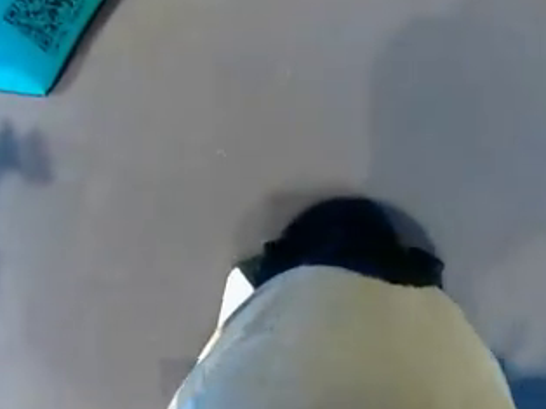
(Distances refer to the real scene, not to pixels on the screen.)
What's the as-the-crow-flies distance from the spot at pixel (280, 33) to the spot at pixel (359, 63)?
I'd say 4.1 centimetres.
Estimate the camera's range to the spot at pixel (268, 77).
Somewhere near 16.4 centimetres.
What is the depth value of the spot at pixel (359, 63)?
16.1 centimetres, roughly.
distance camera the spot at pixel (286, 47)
The depth is 16.7 centimetres.
